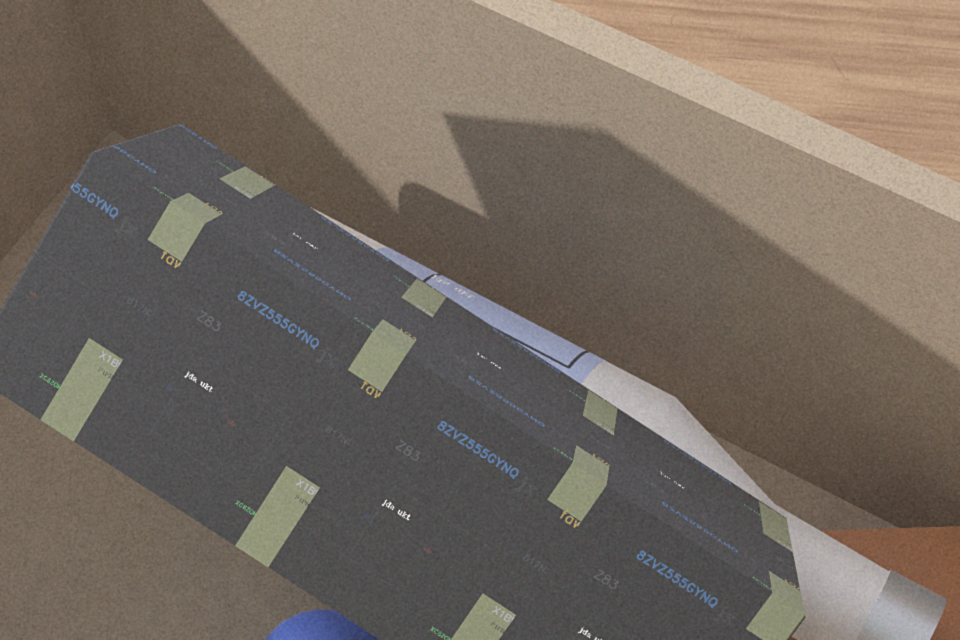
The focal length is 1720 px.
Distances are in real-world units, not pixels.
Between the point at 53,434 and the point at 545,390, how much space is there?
216 millimetres

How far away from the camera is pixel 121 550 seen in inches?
22.16

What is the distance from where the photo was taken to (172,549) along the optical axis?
1.848 feet

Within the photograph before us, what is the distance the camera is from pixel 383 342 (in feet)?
1.30

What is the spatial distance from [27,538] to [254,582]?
77 millimetres

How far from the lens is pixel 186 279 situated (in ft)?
1.31

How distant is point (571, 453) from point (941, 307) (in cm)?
12.1

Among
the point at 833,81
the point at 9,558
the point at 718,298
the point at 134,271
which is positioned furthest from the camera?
the point at 833,81

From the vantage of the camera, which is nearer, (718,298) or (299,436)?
(299,436)

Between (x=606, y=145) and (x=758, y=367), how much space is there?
96 mm

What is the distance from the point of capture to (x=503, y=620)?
0.41 m

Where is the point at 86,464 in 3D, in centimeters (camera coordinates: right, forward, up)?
(-13.2, 57.8, -4.8)

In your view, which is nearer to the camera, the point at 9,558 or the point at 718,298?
the point at 718,298

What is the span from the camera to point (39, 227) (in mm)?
625

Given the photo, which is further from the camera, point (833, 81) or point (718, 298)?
point (833, 81)

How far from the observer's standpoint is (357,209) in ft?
1.94

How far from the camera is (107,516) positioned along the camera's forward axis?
56.9cm

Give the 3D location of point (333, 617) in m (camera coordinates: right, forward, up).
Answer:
(-0.044, 0.514, -0.089)

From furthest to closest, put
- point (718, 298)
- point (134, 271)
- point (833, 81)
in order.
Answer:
point (833, 81) → point (718, 298) → point (134, 271)

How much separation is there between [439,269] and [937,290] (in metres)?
0.20

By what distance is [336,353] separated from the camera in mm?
400

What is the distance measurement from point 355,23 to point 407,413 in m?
0.15

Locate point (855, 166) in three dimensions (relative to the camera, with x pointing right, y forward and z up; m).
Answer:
(0.095, 0.437, 0.039)
